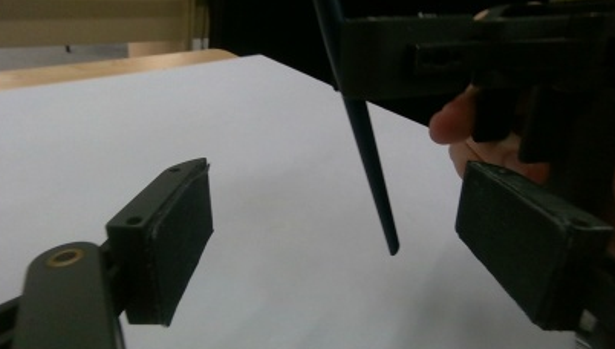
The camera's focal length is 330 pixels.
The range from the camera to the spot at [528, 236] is 7.3cm.
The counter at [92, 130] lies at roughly 29.2cm from the camera.
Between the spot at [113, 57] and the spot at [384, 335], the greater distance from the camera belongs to the spot at [113, 57].
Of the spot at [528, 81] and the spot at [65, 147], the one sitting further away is the spot at [65, 147].
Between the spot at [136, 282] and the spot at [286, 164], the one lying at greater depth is the spot at [286, 164].
